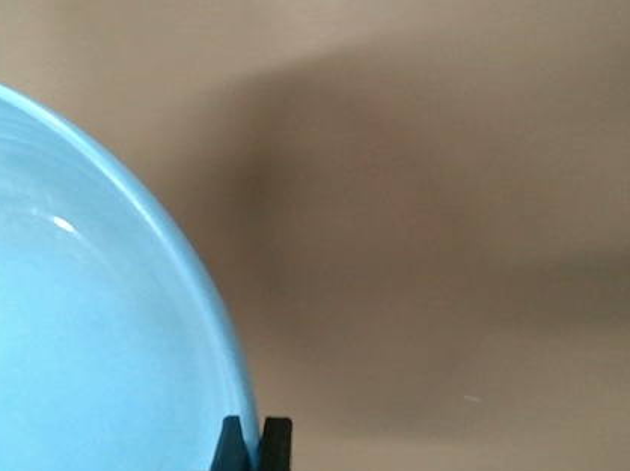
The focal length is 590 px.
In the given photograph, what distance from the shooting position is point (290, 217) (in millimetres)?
305

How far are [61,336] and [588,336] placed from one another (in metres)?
0.225

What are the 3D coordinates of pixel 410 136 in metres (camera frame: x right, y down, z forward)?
(0.043, -0.045, 0.268)

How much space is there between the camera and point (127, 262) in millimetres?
168

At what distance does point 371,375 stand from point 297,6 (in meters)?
0.194

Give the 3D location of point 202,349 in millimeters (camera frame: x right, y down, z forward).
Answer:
(-32, 33, 167)

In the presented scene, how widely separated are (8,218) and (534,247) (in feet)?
0.700

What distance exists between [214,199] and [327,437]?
15.7cm

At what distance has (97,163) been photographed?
0.151 meters

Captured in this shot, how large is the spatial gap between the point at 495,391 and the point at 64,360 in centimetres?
20.9

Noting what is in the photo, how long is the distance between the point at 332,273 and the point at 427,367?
0.231 ft

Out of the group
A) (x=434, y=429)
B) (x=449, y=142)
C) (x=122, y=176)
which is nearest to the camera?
(x=122, y=176)

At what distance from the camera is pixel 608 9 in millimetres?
224

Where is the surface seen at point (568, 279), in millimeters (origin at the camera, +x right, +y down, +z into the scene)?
(114, 20, 265)

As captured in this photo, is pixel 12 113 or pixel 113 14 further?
pixel 113 14

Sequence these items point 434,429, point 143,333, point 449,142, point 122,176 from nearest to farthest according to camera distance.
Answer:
point 122,176, point 143,333, point 449,142, point 434,429

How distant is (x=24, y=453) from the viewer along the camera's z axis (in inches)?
8.09

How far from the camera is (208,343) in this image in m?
0.163

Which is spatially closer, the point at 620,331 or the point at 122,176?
the point at 122,176

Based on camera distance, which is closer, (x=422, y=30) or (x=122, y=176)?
(x=122, y=176)

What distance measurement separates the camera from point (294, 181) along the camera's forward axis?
29.7 centimetres

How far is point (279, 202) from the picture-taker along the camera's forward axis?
0.304 metres

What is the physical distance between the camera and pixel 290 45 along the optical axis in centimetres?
27.4
